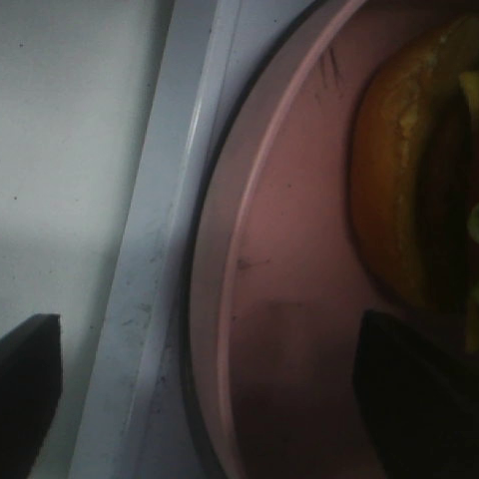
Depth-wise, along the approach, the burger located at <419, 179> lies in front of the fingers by 6.3 cm.
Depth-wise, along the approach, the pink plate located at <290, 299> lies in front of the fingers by 5.9 cm.
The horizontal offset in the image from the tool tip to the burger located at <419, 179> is 7.3 cm right.
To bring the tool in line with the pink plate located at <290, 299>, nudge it right.
